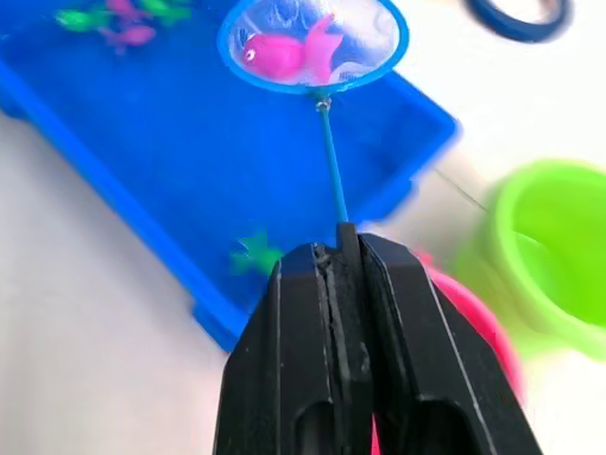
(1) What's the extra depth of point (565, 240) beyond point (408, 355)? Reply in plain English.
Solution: The camera's distance to point (565, 240) is greater than its distance to point (408, 355) by 24.2 centimeters.
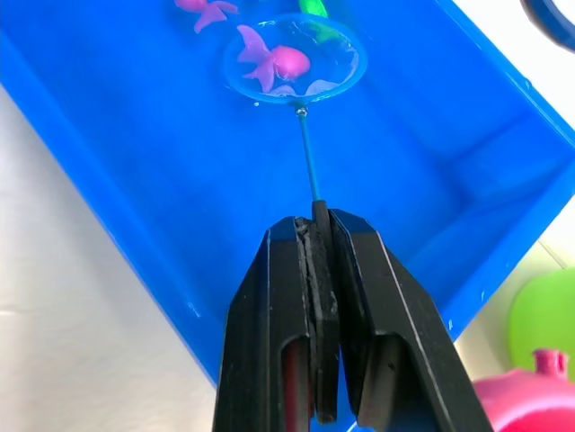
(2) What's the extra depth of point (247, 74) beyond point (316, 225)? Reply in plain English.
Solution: The camera's distance to point (247, 74) is greater than its distance to point (316, 225) by 9.6 centimeters.
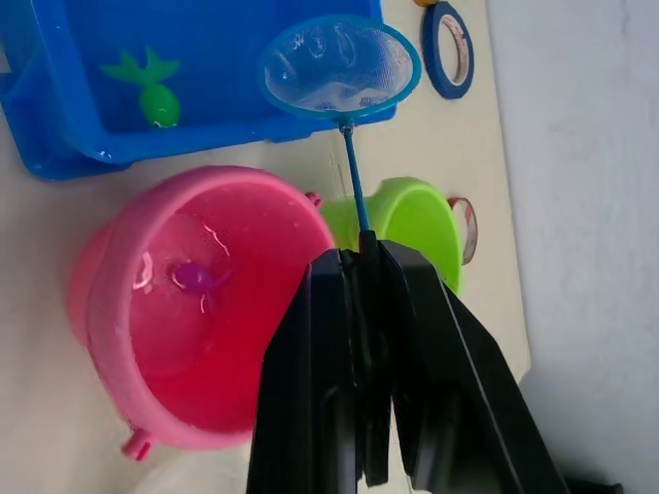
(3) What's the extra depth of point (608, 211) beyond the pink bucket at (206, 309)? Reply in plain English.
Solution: The camera's distance to point (608, 211) is greater than its distance to the pink bucket at (206, 309) by 33.7 centimeters.
